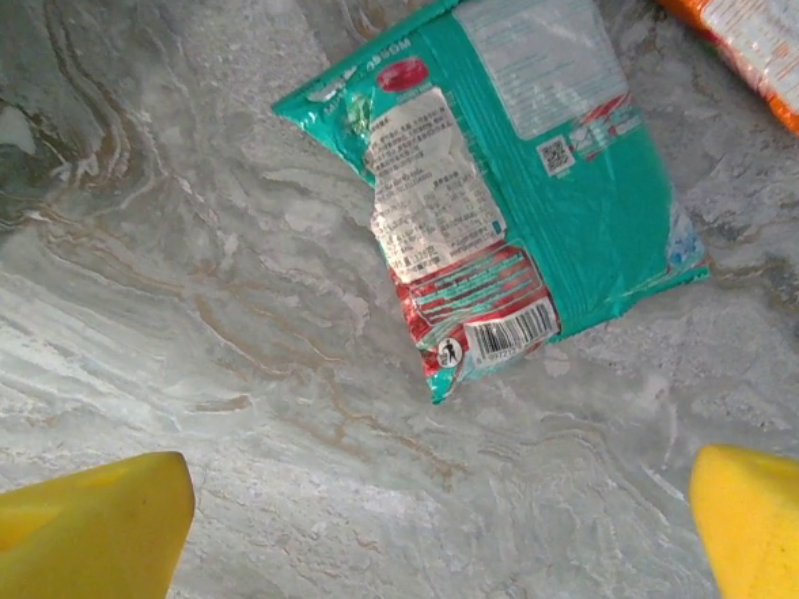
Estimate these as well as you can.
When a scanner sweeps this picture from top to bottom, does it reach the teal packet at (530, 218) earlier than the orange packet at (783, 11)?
no
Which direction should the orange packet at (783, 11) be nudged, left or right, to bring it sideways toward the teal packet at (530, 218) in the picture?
left
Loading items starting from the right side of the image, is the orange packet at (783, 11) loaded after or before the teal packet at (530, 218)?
before
